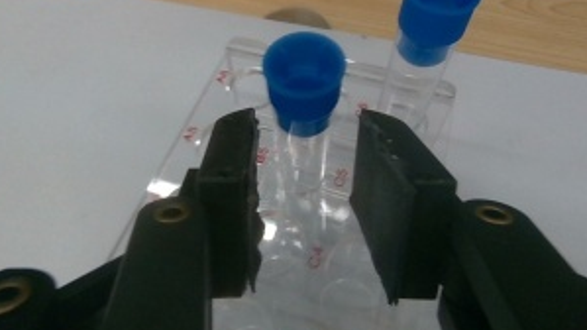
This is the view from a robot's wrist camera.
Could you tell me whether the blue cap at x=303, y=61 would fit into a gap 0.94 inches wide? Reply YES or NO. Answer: YES.
